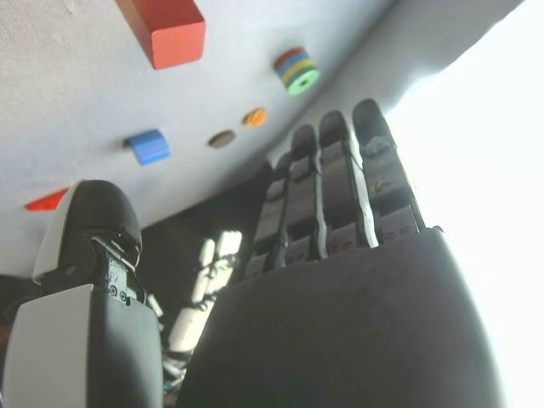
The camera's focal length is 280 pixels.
So how far away from us is the spot at (42, 77) in this picture (millimeters)? -> 179
So how far away from us is the spot at (146, 190) in this picture (millimeters)? -> 473
So how far away from us is the spot at (28, 59) in this picture (millimeters)? -> 163
So how far away from us is the spot at (222, 132) in this picture (millimeters)? -> 420
